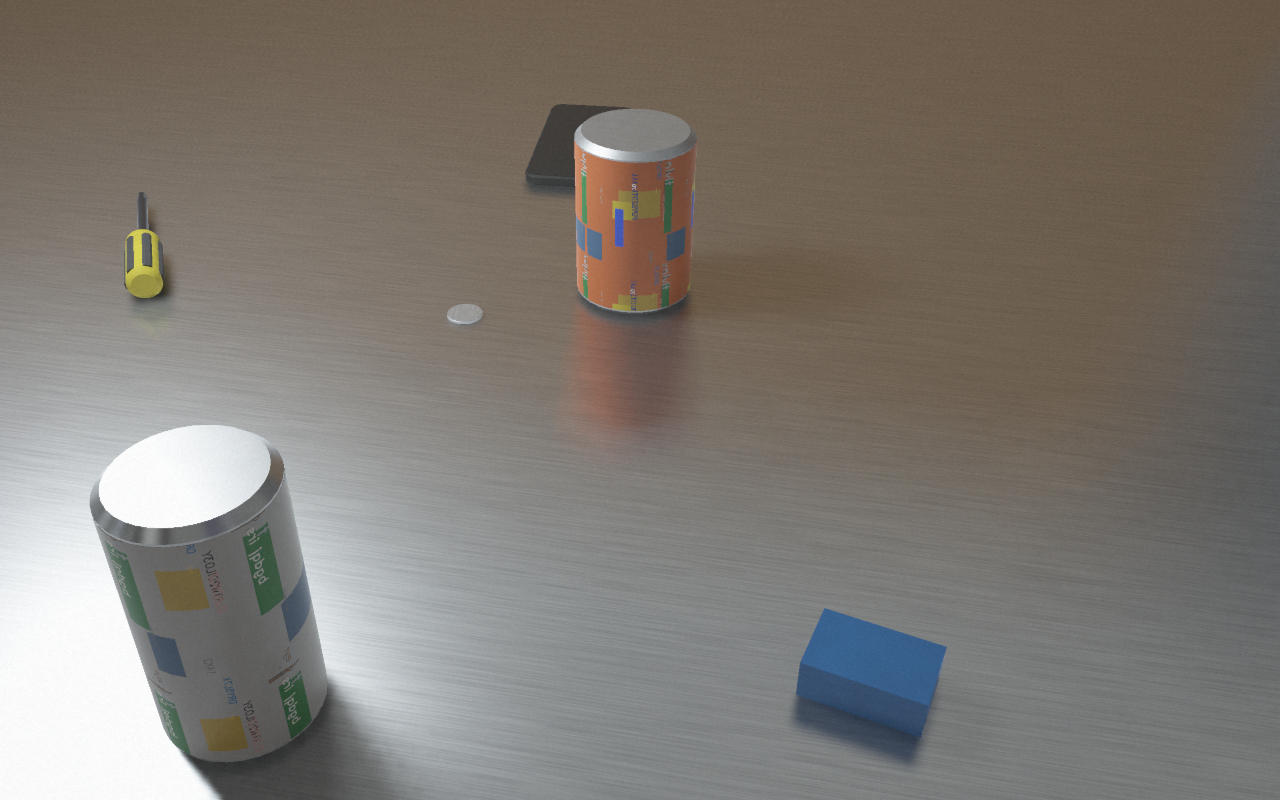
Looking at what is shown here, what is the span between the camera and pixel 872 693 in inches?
18.77

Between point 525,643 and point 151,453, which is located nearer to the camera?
point 151,453

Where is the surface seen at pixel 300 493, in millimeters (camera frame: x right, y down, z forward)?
(-172, 47, 598)

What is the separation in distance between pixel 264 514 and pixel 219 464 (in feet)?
0.093

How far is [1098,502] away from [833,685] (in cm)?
20.5

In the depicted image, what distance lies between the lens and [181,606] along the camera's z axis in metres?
0.410

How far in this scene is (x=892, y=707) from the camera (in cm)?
47.6

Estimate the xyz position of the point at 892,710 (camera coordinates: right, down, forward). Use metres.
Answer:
(0.102, 0.126, 0.477)

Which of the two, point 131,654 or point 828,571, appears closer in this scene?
point 131,654

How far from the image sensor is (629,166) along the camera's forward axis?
2.238 feet

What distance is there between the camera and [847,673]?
48.0 cm

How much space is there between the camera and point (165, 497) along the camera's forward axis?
407 mm

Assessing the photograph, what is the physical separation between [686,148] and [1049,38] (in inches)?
26.48

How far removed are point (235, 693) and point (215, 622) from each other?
0.123 ft

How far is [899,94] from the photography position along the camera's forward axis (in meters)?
1.063

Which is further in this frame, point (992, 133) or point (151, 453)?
point (992, 133)

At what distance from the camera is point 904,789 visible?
458mm
